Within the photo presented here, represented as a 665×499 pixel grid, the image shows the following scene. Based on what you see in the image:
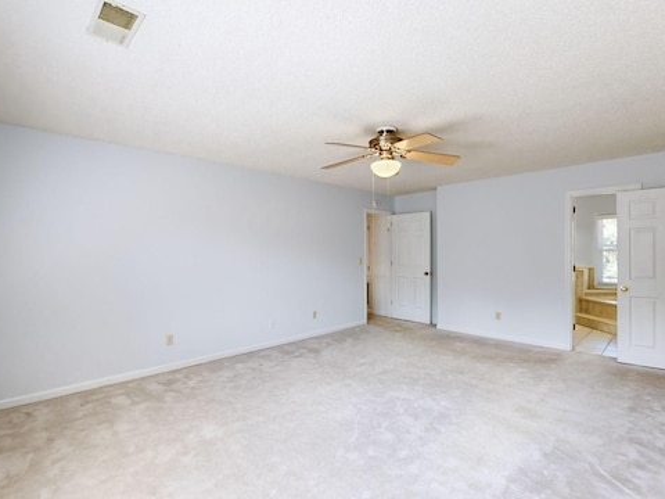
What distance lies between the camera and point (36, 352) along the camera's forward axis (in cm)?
294

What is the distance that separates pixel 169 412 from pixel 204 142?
245cm

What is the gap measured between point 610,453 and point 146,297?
13.2 feet

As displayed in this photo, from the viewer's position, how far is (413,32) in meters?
1.74

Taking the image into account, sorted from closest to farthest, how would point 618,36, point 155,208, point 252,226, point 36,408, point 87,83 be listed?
point 618,36
point 87,83
point 36,408
point 155,208
point 252,226

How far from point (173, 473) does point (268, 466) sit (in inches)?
21.9

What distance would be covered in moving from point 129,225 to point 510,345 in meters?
4.94

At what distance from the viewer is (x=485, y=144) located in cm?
362

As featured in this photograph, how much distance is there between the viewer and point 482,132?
323 cm

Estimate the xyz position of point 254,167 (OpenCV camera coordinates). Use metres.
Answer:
(-1.01, -1.05, 4.44)

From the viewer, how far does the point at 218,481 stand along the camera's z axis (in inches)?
78.7

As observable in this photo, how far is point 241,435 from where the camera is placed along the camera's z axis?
2482mm

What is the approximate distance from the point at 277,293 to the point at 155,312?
163 centimetres

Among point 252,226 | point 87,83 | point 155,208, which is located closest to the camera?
point 87,83

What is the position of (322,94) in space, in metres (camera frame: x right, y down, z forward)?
(-0.08, -1.05, 2.40)

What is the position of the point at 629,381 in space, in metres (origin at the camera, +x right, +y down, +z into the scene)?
(2.91, 1.30, 3.64)

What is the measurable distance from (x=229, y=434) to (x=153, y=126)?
101 inches

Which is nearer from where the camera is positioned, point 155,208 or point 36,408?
point 36,408

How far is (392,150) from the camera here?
9.49 feet

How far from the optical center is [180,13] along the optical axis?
1551 mm

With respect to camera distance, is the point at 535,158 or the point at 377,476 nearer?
the point at 377,476

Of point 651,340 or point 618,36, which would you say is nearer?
point 618,36

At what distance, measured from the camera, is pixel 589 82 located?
2.32 metres
